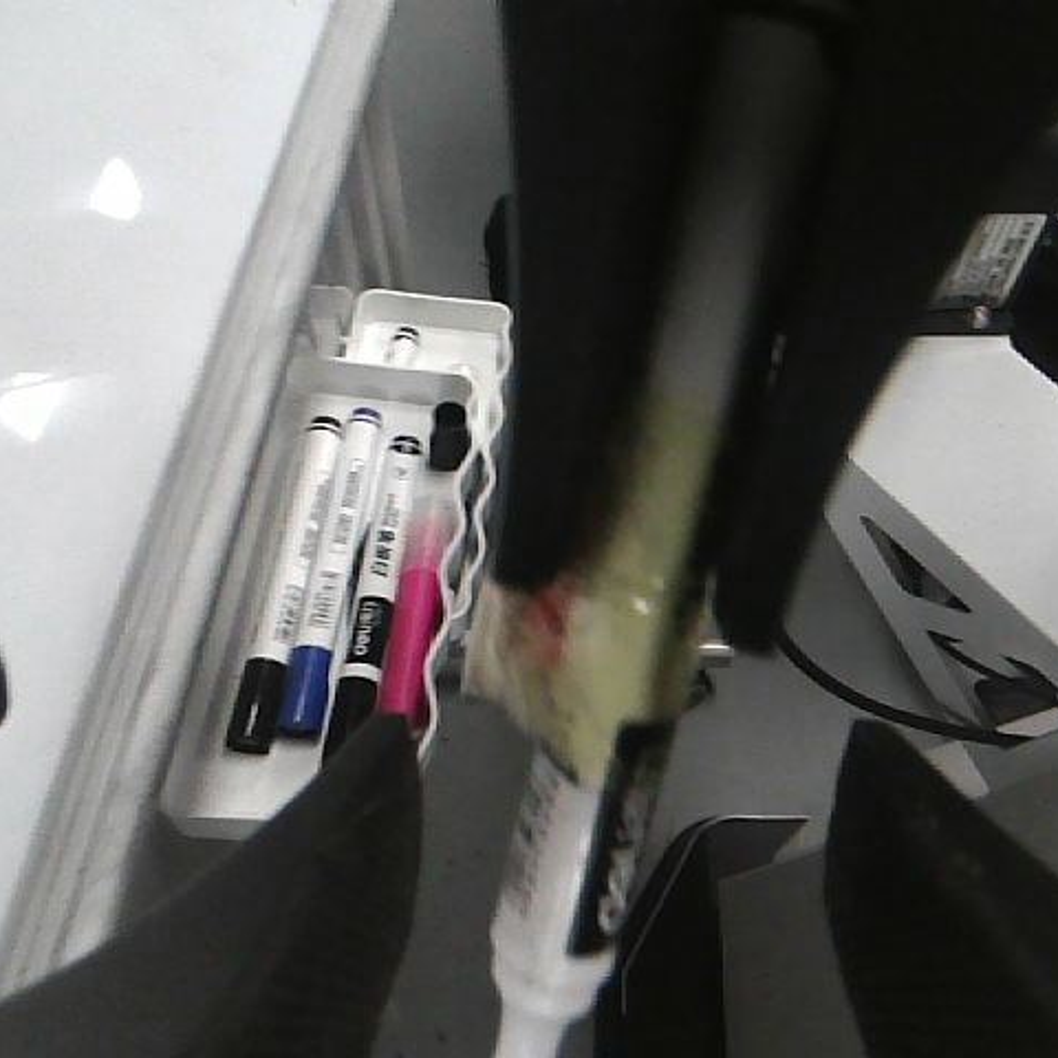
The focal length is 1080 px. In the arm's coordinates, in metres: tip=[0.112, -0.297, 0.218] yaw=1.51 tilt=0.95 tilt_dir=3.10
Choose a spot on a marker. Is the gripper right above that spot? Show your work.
Marker: at (574, 862)
Spot straight below the gripper: (624, 817)
Gap right in the image: about -0.005 m
Gap up in the image: about -0.003 m
Image right, in the arm's axes = (cos(yaw), sin(yaw)) = (cos(1.51), sin(1.51)) = (0.061, 0.998)
Image up, in the arm's axes = (-sin(yaw), cos(yaw)) = (-0.998, 0.061)
Move = gap right * image right + gap up * image up = -0.005 * (0.061, 0.998) + (-0.003) * (-0.998, 0.061) = (0.003, -0.005) m
Target = tip + move = (0.112, -0.297) + (0.003, -0.005) = (0.115, -0.302) m
Distance to move = sqrt(0.003^2 + (-0.005)^2) = 0.006 m
Lined up (within 0.02 m)? 0.006 < 0.02, so yes
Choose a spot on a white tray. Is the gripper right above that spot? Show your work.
White tray: at (199, 805)
Spot straight below the gripper: (624, 817)
Gap right in the image: about -0.140 m
Gap up in the image: about 0.077 m
Image right, in the arm's axes = (cos(yaw), sin(yaw)) = (cos(1.51), sin(1.51)) = (0.061, 0.998)
Image up, in the arm's axes = (-sin(yaw), cos(yaw)) = (-0.998, 0.061)
Move = gap right * image right + gap up * image up = -0.140 * (0.061, 0.998) + 0.077 * (-0.998, 0.061) = (-0.085, -0.135) m
Target = tip + move = (0.112, -0.297) + (-0.085, -0.135) = (0.027, -0.432) m
Distance to move = sqrt((-0.085)^2 + (-0.135)^2) = 0.160 m
Lined up (within 0.02 m)? 0.160 >= 0.02, so no
